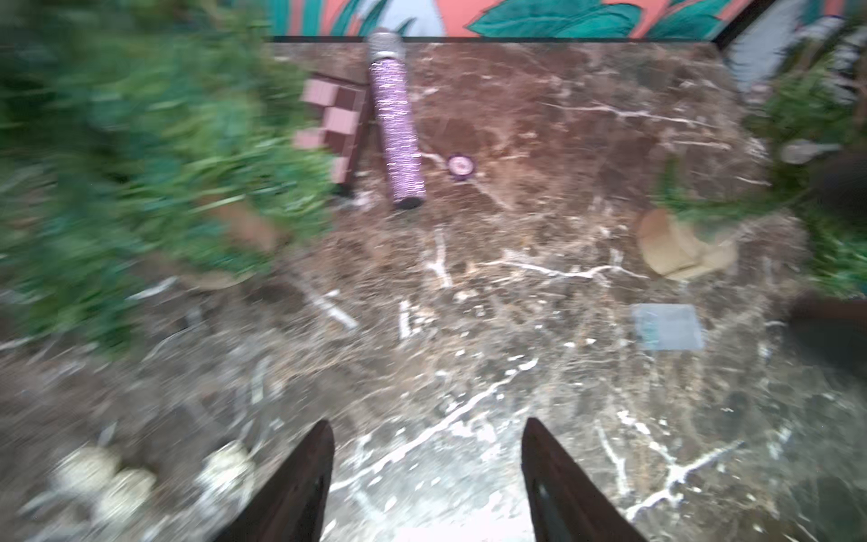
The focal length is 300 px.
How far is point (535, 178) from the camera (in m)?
0.42
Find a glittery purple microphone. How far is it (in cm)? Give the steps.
Pixel: (386, 51)
Edge pixels: (382, 28), (408, 208)
Size in the image = sqrt((408 - 382)**2 + (208 - 28)**2) = 182 px
Real size ~ 23.2 cm
Depth = focal length * real size / size in the image = 300 * 23.2 / 182 = 38.2 cm
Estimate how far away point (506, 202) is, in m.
0.40
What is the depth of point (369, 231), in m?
0.36
